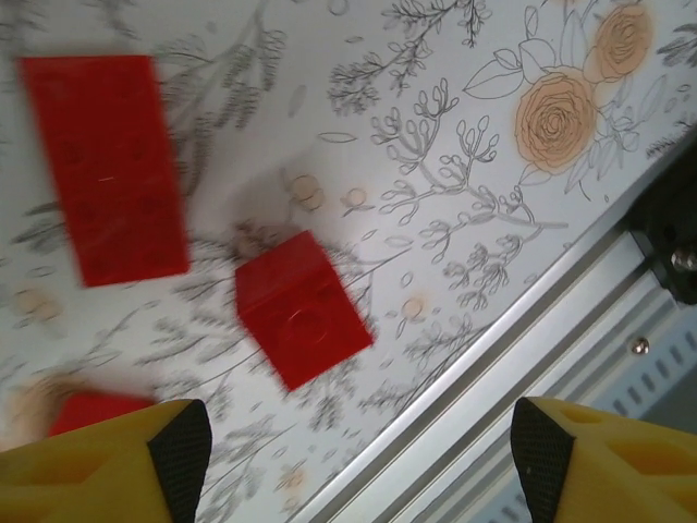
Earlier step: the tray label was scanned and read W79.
Query: Give me the depth of the surface at (102, 48). [m] Answer in a sentence.
Result: The surface at (102, 48) appears at a camera distance of 0.125 m.
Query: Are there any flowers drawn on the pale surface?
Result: Yes, there are flowers drawn in the upper right.
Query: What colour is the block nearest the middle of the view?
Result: Red
Query: Quick one: depth of the surface at (454, 304)? [m] Tell me briefly.
Result: The surface at (454, 304) is at a depth of 0.187 m.
Query: Which sits further from the lens, the small red lego at pixel (302, 308) or the surface at (441, 157)? Answer in a sentence.
Result: Of the surface at (441, 157) and the small red lego at pixel (302, 308), the one farther from the camera is the surface at (441, 157).
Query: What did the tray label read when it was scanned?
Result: W79
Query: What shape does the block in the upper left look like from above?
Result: A long rectangle
